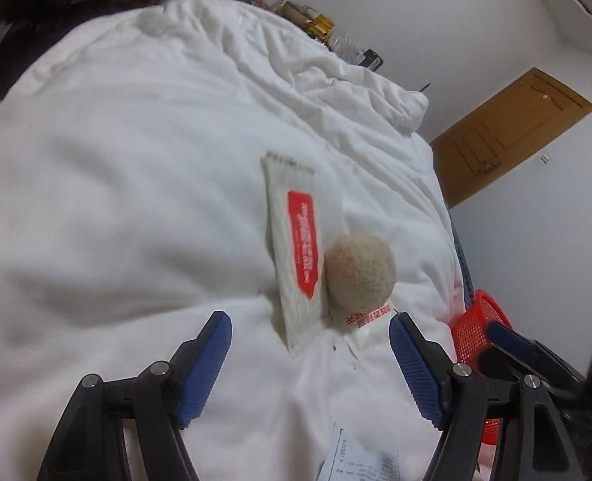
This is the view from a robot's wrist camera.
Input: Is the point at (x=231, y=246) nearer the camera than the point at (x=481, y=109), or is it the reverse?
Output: The point at (x=231, y=246)
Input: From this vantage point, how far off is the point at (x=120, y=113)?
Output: ~9.9 centimetres
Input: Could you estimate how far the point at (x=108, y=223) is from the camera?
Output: ~8.5 centimetres
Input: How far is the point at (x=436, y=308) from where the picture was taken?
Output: ~30.0 centimetres
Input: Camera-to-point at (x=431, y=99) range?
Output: ~205.4 centimetres
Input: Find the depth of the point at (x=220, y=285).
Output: ~13.8 centimetres
